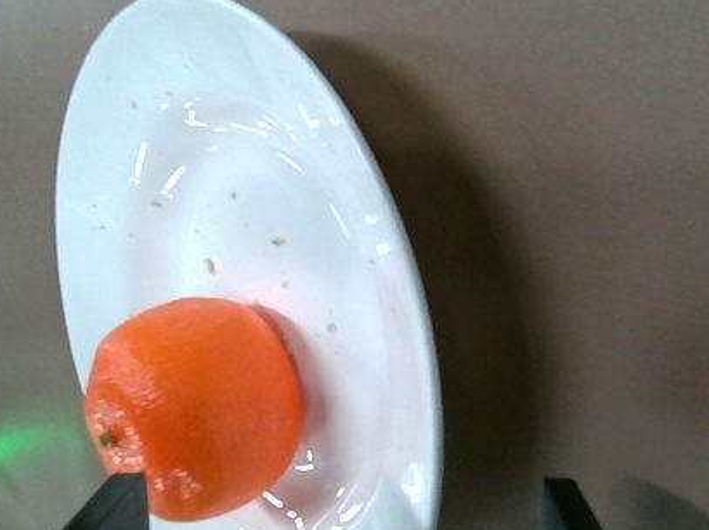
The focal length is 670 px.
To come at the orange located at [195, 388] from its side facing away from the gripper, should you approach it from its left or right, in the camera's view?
left
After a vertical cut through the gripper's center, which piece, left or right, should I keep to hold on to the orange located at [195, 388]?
left
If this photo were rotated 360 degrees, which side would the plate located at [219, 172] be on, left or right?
left
